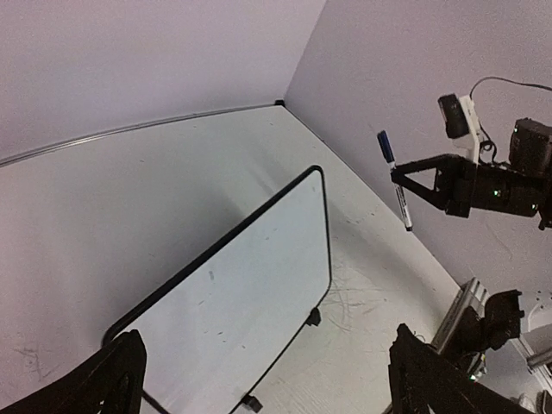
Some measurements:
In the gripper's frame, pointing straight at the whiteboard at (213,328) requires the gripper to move down.
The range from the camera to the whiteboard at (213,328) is 0.238 metres.
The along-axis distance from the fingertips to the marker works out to 0.281 metres.
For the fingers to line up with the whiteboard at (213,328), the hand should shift 0.049 metres to the left.
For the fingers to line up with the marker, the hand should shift 0.173 metres to the right.
